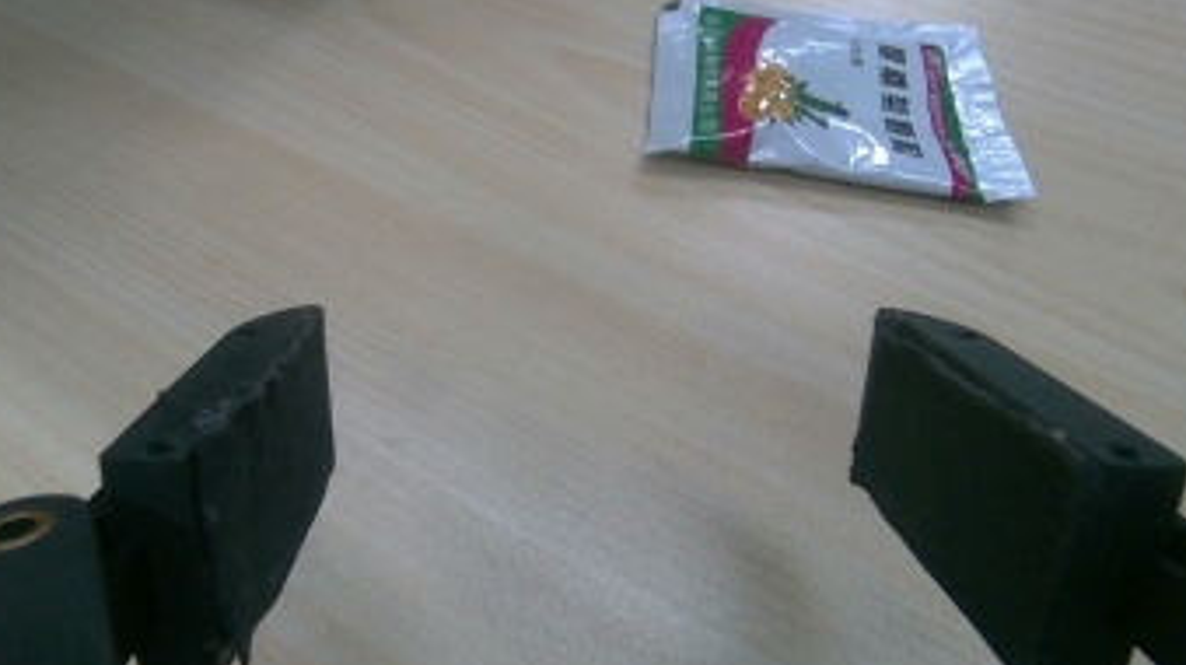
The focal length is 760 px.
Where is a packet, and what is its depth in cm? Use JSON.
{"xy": [851, 99], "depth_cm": 17.9}
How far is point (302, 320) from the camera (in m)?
0.092
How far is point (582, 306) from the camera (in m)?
0.149
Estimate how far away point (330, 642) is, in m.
0.111
